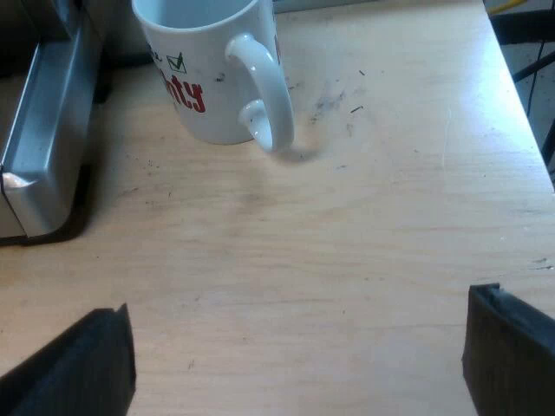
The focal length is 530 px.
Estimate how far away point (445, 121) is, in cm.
36.0
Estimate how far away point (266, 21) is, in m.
0.318
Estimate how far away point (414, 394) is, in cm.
26.4
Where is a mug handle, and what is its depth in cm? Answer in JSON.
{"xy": [278, 136], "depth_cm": 31.5}
